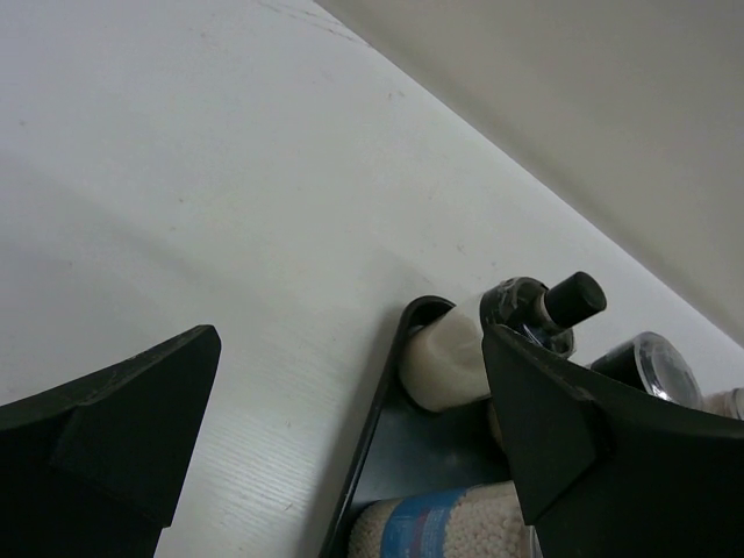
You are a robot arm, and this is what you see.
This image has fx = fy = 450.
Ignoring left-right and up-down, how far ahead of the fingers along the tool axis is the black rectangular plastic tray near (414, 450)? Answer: Something like 28 millimeters.
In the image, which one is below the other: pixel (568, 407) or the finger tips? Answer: In the image, pixel (568, 407) is below the finger tips.
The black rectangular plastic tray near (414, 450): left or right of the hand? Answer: Confirmed: right.
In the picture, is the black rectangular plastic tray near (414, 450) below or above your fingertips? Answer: The black rectangular plastic tray near (414, 450) appears below the fingertips in the picture.
